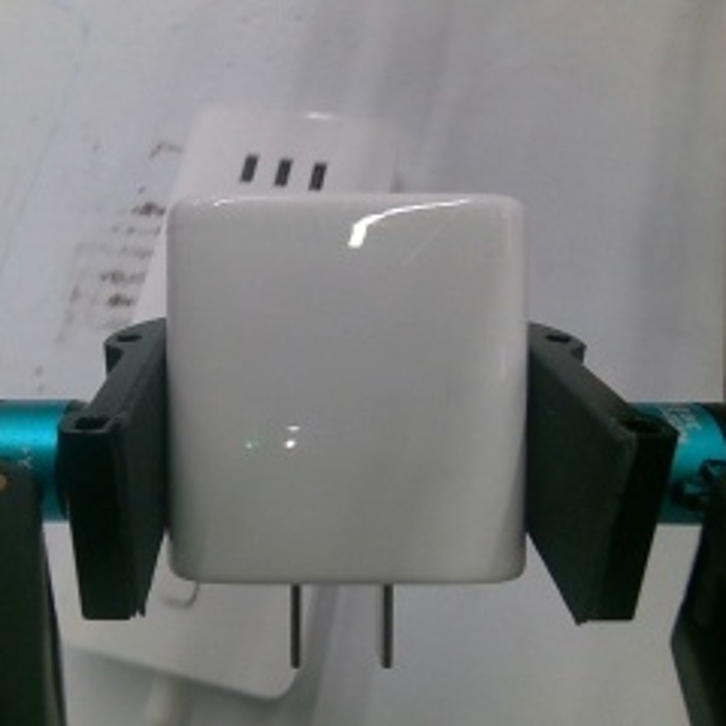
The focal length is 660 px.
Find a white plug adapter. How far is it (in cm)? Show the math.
Pixel: (346, 316)
Opposite edges: (346, 198), (346, 582)
Size in the image = 582 - 198 = 384 px
Actual size ≈ 5.3 cm
Distance = focal length · actual size / size in the image = 660 · 5.3 / 384 = 9.1 cm
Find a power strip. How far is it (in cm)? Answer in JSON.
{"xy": [210, 636], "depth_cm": 20.7}
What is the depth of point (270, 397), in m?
0.09
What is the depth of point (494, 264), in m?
0.09
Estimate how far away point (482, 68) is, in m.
0.30
